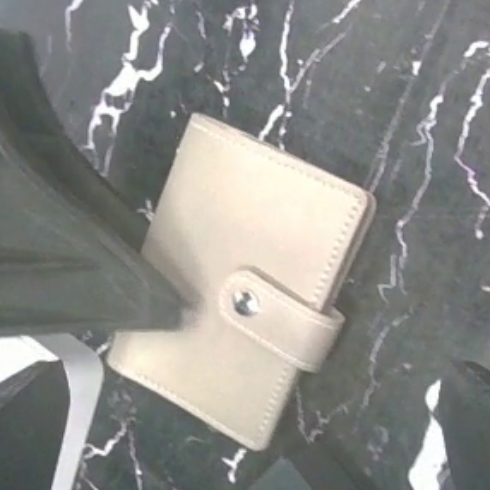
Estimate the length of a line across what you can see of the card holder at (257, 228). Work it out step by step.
Actual size ≈ 10.3 cm
Edge pixels: (180, 406), (296, 159)
Size in the image = √((296 − 180)² + (406 − 159)²) = 273 px
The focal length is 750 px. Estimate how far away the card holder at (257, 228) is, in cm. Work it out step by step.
Depth = focal length × actual size / size in the image = 750 × 10.3 / 273 = 28.3 cm
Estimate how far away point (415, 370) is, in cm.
25.4
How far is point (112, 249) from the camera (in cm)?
25.0
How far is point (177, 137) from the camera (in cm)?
30.3
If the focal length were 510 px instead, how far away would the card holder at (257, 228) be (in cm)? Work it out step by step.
Depth = focal length × actual size / size in the image = 510 × 10.3 / 273 = 19.2 cm
